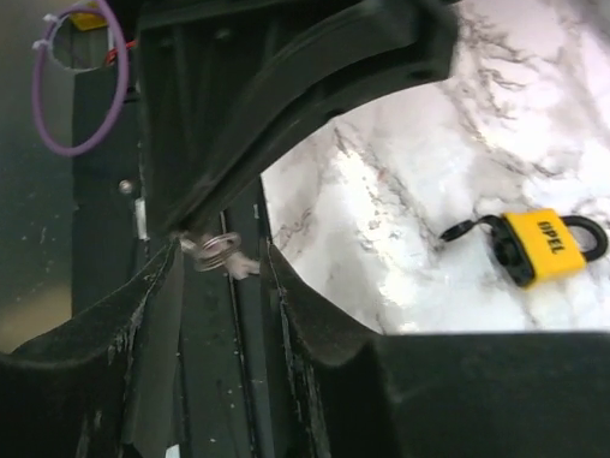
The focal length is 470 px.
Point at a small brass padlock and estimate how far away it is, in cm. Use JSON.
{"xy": [537, 248], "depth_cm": 29.1}
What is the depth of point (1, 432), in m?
0.04
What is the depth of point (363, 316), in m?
0.32
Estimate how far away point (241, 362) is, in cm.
32.4
